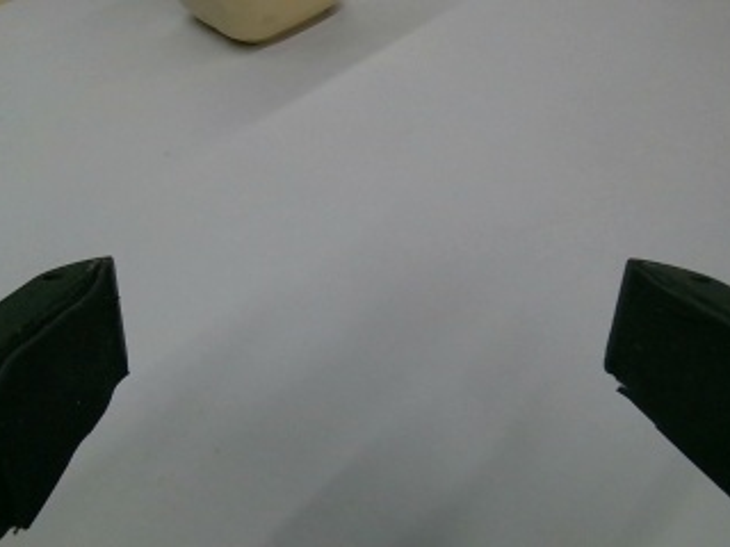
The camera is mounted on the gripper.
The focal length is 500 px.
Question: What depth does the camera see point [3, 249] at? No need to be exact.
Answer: Approximately 7 inches

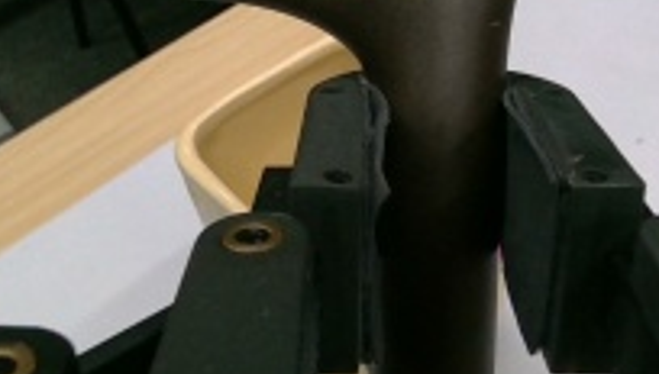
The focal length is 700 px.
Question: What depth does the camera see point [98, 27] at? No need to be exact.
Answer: Approximately 63 inches

